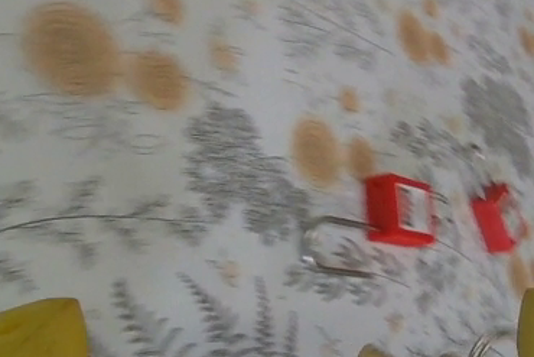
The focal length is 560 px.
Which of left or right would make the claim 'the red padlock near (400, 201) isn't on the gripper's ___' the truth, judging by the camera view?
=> left
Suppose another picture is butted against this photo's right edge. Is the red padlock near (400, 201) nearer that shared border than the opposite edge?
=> yes
